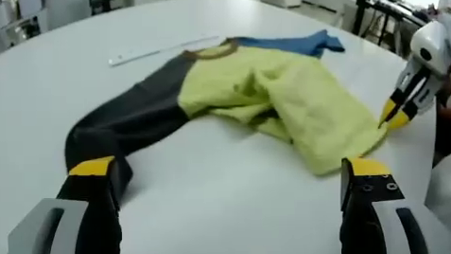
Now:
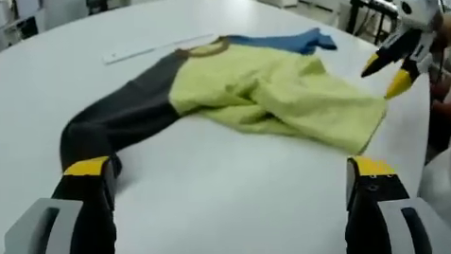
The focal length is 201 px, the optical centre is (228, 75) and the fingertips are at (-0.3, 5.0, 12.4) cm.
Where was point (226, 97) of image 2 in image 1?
[235, 97]
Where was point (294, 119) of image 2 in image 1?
[302, 123]
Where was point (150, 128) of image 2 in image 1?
[159, 132]
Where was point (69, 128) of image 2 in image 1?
[74, 132]
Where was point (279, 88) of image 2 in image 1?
[288, 91]
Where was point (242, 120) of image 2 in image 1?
[250, 124]
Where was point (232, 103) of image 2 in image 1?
[241, 104]
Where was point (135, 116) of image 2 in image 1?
[143, 119]
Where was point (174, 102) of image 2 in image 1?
[183, 105]
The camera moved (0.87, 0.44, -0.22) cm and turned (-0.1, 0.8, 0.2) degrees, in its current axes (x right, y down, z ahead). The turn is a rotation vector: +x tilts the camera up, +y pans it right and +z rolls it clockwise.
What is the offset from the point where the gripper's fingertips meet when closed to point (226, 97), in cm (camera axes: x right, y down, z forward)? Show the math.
Match in image 1: (235, 97)
Lens distortion: small
Without the rotation = (235, 97) rotated by (0.1, -0.8, -0.2) degrees = (232, 97)
Parallax in x = 232 - 226 = 6 px, too small to triangulate
Estimated depth ~ 27.6 cm
Right of the camera = (x - centre x) * depth / focal length = (226 - 228) * 27.6 / 201 = -0.3 cm
Down from the camera = (y - centre y) * depth / focal length = (97 - 75) * 27.6 / 201 = 3.0 cm
From the fingertips = (right, down, depth) - fingertips = (-0.3, 3.0, 27.6) - (-0.3, 5.0, 12.4) = (0.0, -2.0, 15.2) cm
Between the fingers? no
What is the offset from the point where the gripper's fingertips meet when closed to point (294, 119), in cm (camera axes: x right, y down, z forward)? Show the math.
Match in image 1: (302, 123)
Lens distortion: small
Without the rotation = (302, 123) rotated by (0.1, -0.8, -0.2) degrees = (299, 122)
Parallax in x = 299 - 294 = 5 px, too small to triangulate
Estimated depth ~ 25.3 cm
Right of the camera ~ 8.8 cm
Down from the camera ~ 5.9 cm
From the fingertips = (right, down, depth) - fingertips = (8.8, 5.9, 25.3) - (-0.3, 5.0, 12.4) = (9.1, 0.9, 12.9) cm
Between the fingers? no
